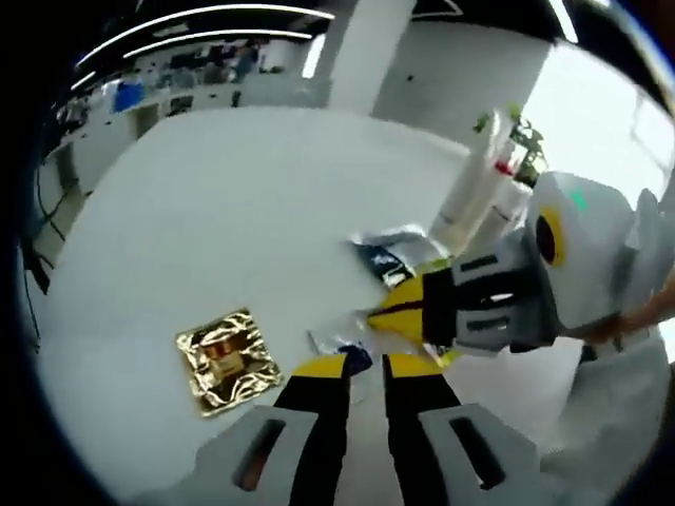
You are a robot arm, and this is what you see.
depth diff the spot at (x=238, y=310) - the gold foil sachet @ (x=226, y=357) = 2.8 cm
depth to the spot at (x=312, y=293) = 17.8 cm
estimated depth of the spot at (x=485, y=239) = 23.8 cm
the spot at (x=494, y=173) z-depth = 22.8 cm
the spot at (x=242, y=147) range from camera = 34.9 cm
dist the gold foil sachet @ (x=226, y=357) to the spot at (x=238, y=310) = 3.9 cm
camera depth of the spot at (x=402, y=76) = 230.1 cm
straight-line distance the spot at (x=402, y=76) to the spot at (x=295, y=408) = 347.7 cm
